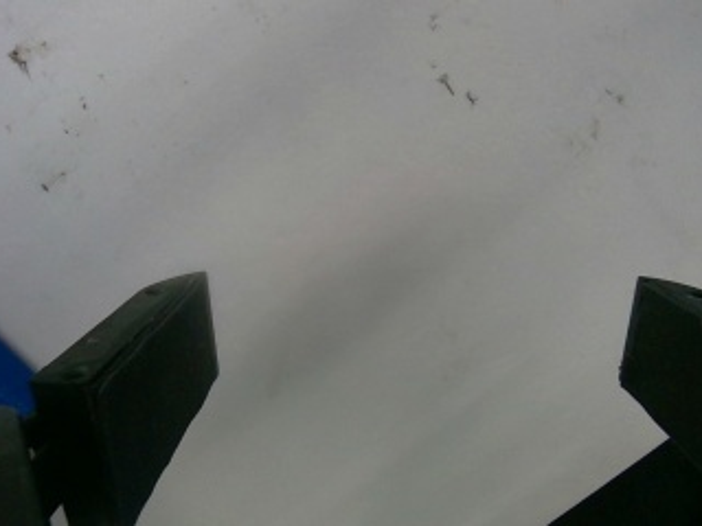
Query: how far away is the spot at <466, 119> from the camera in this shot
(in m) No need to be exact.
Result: Its depth is about 0.17 metres.
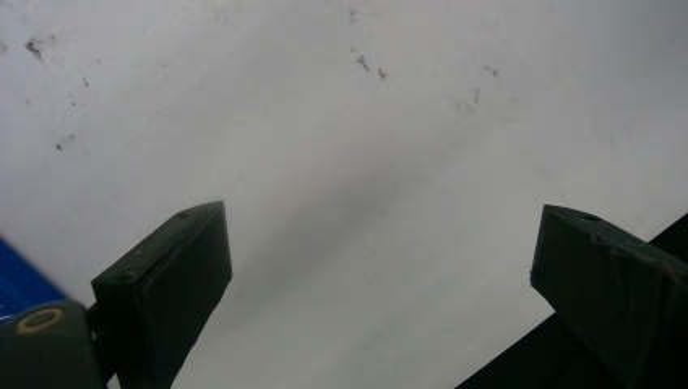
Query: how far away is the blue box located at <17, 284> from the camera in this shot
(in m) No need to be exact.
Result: Its depth is about 0.16 metres.
